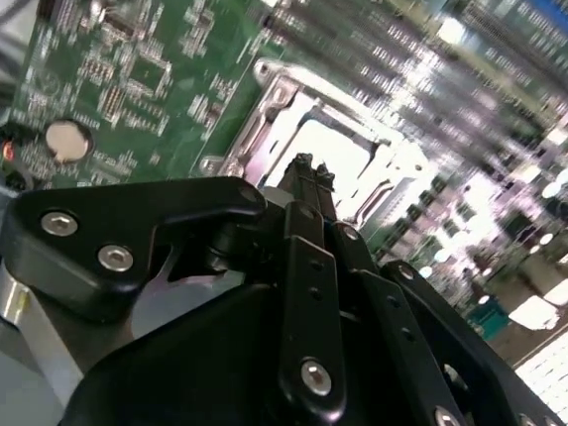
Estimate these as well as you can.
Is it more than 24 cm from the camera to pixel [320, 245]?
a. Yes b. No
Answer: b. No
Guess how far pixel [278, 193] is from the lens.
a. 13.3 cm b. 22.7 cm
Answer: a. 13.3 cm
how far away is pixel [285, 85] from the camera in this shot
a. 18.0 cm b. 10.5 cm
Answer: a. 18.0 cm
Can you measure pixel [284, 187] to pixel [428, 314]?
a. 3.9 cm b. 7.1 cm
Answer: b. 7.1 cm
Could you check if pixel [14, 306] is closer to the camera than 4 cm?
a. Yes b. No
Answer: b. No
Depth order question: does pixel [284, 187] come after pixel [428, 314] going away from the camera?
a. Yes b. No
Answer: a. Yes
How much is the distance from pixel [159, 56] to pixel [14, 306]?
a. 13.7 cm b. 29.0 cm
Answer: a. 13.7 cm
